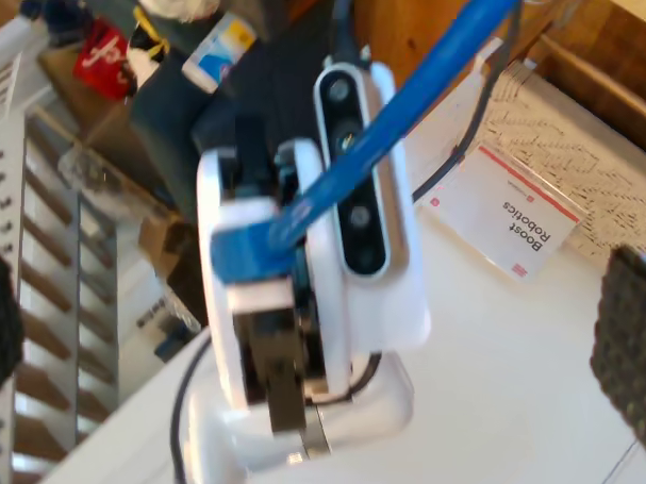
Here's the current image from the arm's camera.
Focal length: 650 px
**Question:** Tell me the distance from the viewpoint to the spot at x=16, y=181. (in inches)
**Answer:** roughly 154.5 in

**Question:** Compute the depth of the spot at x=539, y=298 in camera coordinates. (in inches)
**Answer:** roughly 61.1 in

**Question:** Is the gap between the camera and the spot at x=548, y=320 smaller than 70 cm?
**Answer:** no

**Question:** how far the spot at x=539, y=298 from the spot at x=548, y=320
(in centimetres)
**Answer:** roughly 5.6 cm

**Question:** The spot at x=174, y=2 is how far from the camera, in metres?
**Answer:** roughly 1.965 m

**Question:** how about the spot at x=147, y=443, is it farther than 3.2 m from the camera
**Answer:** no

